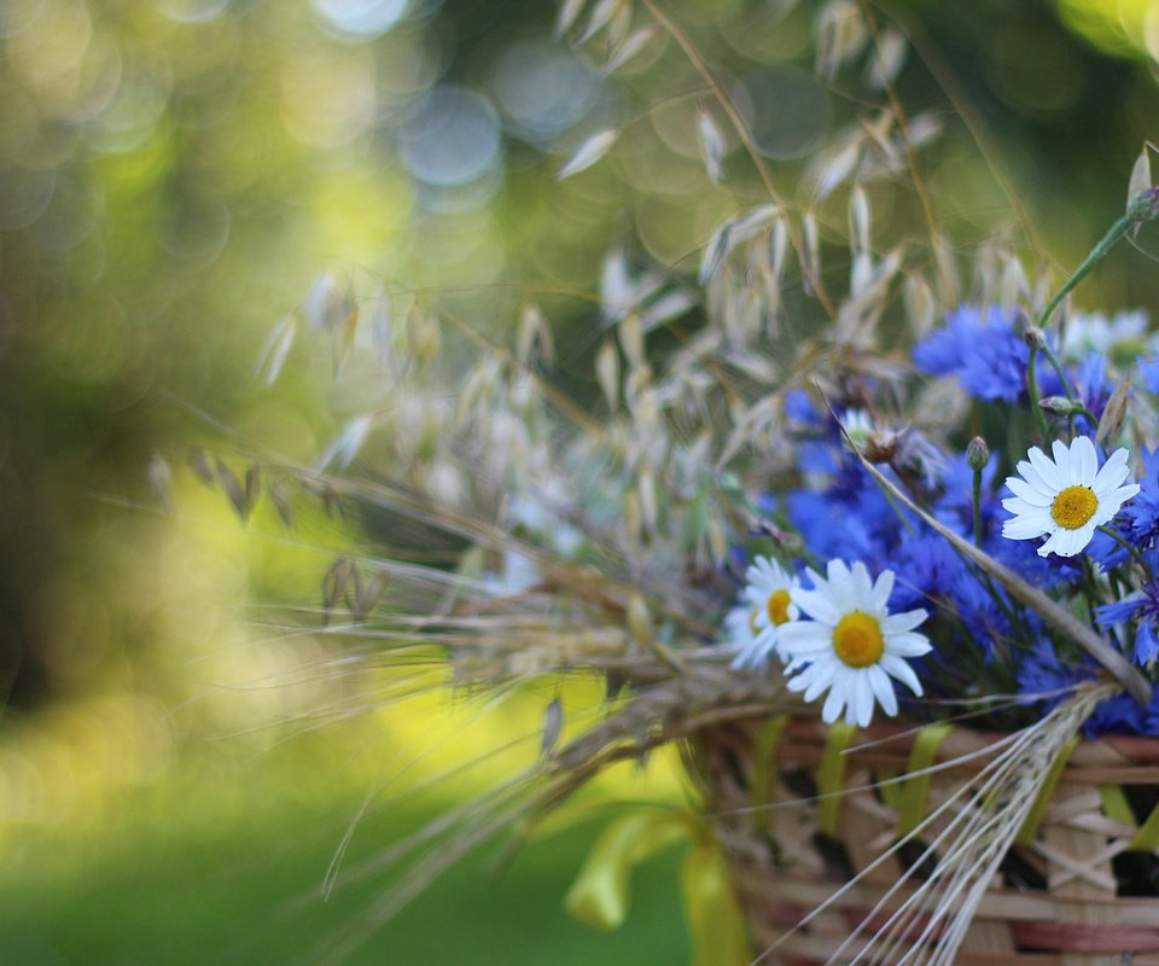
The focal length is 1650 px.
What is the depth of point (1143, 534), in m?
0.382
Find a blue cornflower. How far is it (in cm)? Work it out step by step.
Location: (978, 353)
Opposite edges: (930, 335), (1025, 372)
Apparent size = √((1025 − 930)² + (372 − 335)²) = 102 px
Actual size ≈ 2.8 cm
Distance from the camera = focal length × actual size ÷ apparent size = 1650 × 2.8 ÷ 102 = 45.3 cm
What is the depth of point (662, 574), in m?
0.513
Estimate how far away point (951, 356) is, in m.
0.466
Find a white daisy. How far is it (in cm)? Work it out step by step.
Location: (852, 644)
Opposite edges: (840, 560), (863, 727)
Apparent size = √((863 − 840)² + (727 − 560)²) = 169 px
Actual size ≈ 4.1 cm
Distance from the camera = focal length × actual size ÷ apparent size = 1650 × 4.1 ÷ 169 = 40.0 cm
